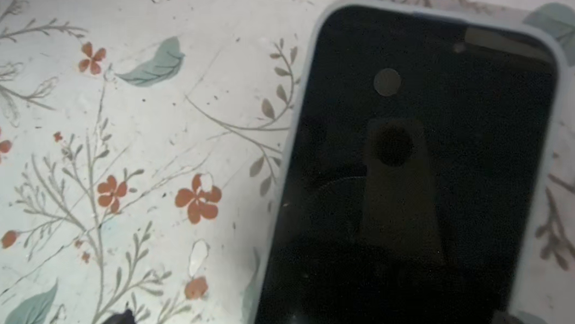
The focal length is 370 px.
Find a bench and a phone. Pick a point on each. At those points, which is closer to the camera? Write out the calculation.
Bench: pixel (22, 94), depth ≈ 14.9 cm
Phone: pixel (418, 179), depth ≈ 10.9 cm
Comparison: 10.9 < 14.9
Closer: phone
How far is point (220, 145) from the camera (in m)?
0.131
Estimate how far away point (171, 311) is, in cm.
13.2
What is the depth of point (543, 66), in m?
0.104
